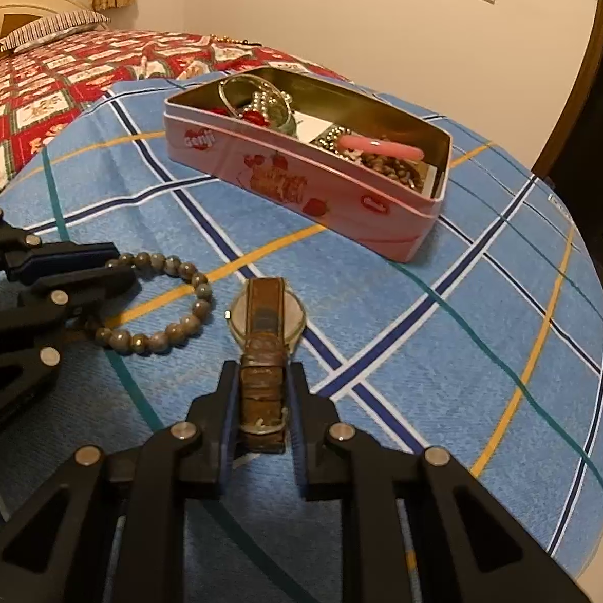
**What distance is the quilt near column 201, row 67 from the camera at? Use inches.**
14.5

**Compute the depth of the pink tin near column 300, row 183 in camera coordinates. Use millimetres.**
177

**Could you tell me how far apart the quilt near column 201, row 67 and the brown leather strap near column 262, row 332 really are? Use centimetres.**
43.0

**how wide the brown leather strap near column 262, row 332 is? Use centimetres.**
1.6

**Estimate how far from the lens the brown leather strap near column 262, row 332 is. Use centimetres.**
12.5

